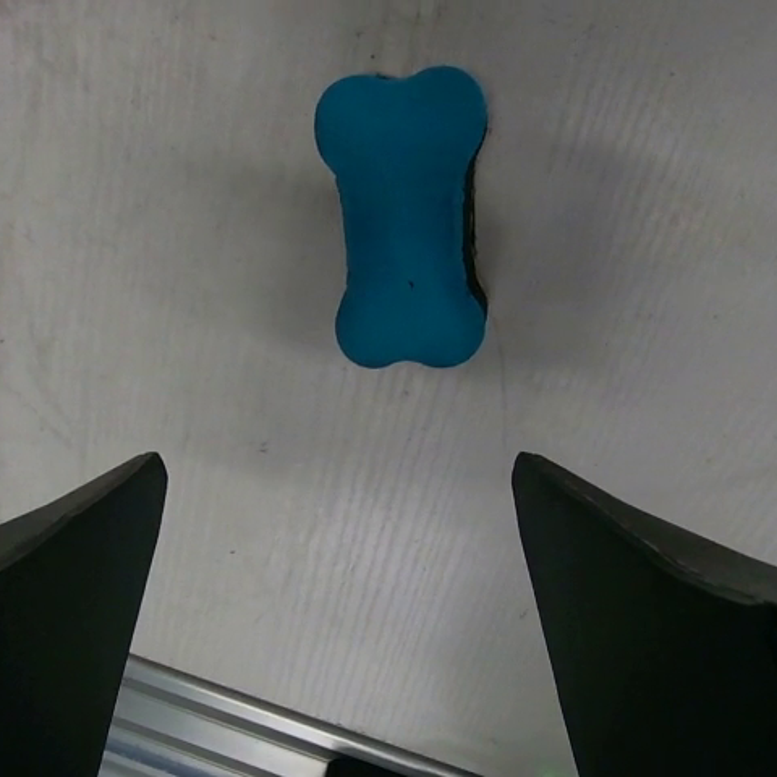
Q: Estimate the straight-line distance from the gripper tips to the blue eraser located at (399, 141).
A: 0.078 m
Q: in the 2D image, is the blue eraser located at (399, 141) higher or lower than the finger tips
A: higher
